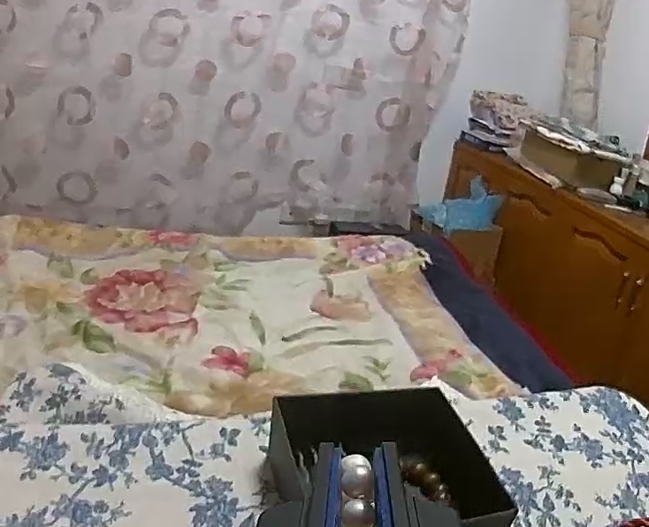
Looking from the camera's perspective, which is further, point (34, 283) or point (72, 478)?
point (34, 283)

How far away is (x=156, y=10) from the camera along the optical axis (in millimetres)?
1807

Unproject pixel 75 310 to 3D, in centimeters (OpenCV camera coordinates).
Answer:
(-51.7, 8.7, 104.4)

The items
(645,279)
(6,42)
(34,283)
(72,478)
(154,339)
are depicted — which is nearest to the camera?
(72,478)

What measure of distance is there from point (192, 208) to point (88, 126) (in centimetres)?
54.5

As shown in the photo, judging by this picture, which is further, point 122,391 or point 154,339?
point 154,339

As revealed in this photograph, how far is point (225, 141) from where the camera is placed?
2.10 m

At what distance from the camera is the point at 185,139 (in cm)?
204.3

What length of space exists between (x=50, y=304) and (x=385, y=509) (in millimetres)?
1117

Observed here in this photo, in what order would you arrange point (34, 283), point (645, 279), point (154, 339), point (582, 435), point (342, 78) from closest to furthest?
point (582, 435) → point (154, 339) → point (34, 283) → point (645, 279) → point (342, 78)

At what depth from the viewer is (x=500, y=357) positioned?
113.1cm

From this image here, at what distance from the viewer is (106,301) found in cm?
110.9

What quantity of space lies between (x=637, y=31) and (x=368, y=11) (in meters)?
1.12

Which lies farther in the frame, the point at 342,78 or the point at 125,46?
the point at 342,78

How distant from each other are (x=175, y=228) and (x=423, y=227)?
39.31 inches

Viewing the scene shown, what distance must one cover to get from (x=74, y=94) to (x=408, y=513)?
210.0 cm

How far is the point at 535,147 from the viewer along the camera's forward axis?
1.92 metres

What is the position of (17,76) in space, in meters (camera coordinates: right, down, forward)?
(-1.150, -0.726, 1.724)

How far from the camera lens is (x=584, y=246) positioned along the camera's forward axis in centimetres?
166.2

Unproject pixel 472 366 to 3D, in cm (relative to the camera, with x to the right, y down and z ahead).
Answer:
(30.0, 20.6, 106.1)

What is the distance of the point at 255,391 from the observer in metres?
0.89

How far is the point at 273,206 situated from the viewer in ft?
7.46

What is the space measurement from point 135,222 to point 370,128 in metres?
1.03
